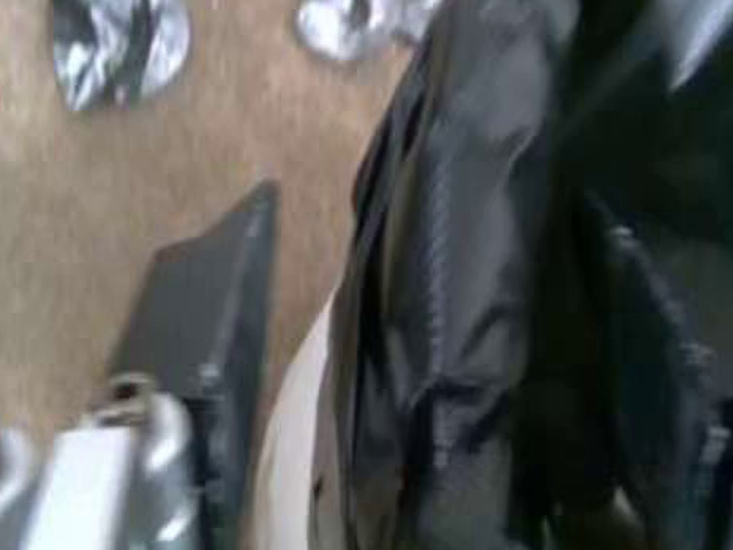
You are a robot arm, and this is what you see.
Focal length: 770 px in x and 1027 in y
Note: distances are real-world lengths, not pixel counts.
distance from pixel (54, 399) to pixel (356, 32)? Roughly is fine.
approximately 21 cm

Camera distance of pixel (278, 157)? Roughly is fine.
approximately 39 cm

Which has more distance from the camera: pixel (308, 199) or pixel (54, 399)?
pixel (308, 199)

